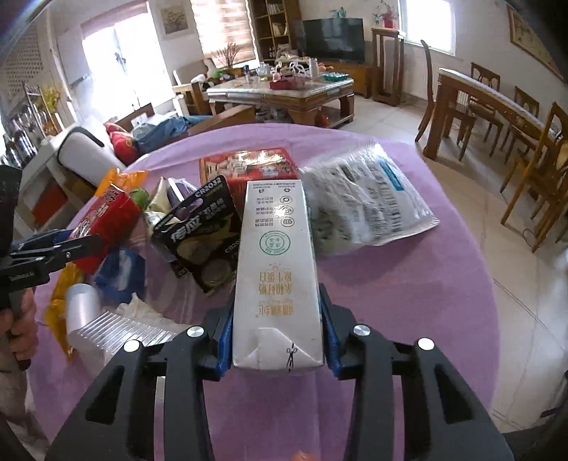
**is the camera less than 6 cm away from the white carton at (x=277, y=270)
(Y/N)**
N.

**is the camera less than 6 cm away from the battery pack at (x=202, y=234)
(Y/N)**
N.

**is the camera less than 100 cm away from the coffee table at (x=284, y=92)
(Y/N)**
N.

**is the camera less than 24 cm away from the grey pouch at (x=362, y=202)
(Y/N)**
Y.

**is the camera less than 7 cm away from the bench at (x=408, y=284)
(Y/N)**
N.

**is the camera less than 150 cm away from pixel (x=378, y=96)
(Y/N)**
N.

